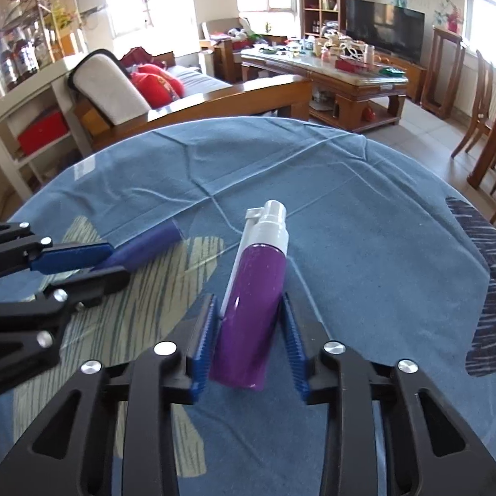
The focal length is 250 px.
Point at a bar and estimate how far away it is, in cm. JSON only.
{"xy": [148, 247], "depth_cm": 15.1}
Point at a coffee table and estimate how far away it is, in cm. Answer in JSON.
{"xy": [329, 75], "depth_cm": 129.0}
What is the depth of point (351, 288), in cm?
13.0
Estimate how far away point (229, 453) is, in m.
0.084
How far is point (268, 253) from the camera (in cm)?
12.1
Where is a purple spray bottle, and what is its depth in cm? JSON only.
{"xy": [257, 279], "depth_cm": 11.3}
